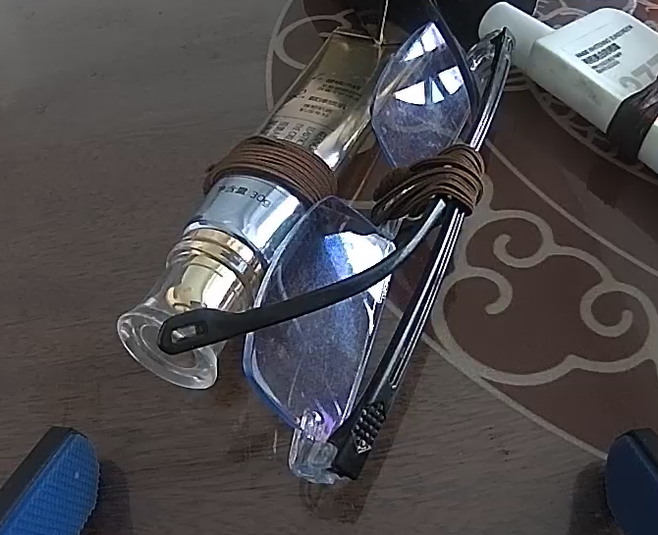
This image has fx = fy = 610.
Prompt: I need to know which of point (119, 59) and point (114, 172) is farther from the camera.
Response: Point (119, 59).

Prompt: How far from the camera would you say point (634, 473) is in cm?
Response: About 9.5 cm.

Prompt: Estimate depth: point (352, 123). Answer in cm.
Response: About 15.1 cm.

